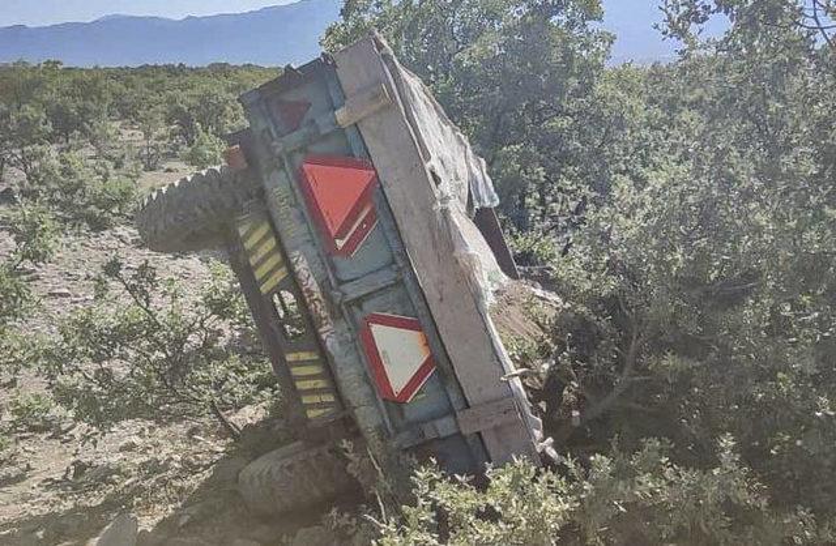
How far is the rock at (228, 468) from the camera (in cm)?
581.1
